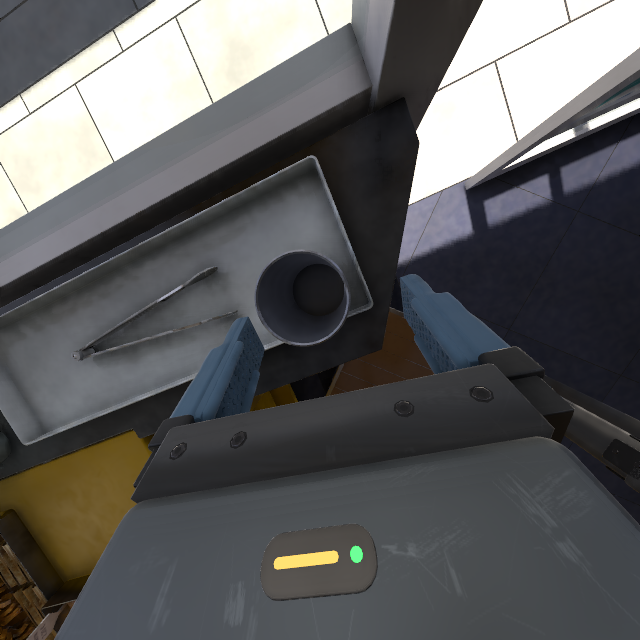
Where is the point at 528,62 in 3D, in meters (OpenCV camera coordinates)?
(0.884, -1.091, 1.016)

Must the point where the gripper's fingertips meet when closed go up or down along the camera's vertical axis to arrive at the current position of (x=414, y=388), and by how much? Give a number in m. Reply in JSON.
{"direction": "down", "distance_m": 0.020}

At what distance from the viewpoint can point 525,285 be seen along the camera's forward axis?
3.837ft

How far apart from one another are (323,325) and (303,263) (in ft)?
0.263

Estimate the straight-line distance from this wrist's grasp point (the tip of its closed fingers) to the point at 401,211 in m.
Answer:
0.243

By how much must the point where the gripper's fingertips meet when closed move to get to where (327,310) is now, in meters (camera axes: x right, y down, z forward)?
(0.007, -0.011, 0.192)

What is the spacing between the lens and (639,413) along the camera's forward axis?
4.030 ft

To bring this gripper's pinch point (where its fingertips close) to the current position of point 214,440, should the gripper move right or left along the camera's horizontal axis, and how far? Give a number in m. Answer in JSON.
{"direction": "left", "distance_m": 0.033}

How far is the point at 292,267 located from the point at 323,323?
7.3cm

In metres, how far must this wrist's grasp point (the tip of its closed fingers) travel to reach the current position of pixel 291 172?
0.239

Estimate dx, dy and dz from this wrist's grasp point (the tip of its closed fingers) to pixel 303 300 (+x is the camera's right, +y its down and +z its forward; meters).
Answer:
(-0.028, -0.026, 0.193)

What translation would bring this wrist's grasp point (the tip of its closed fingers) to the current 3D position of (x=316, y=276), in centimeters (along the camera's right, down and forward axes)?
(-0.9, -5.9, 18.5)

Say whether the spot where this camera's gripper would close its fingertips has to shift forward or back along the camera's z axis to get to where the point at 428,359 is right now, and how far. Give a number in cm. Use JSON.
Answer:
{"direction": "back", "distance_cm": 4.0}

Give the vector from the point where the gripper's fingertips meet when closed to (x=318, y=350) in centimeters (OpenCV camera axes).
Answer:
(-0.7, 4.9, 21.1)

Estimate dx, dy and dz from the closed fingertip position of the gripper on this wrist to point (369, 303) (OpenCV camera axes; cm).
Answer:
(6.3, -2.0, 17.3)

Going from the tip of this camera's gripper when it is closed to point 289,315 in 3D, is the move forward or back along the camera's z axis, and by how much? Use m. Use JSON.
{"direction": "forward", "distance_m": 0.124}

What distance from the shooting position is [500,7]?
99.2 centimetres

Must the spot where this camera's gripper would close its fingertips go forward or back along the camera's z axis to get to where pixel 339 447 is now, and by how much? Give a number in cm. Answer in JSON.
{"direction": "back", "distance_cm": 9.9}

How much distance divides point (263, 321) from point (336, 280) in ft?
0.531

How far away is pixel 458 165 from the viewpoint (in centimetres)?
110.5
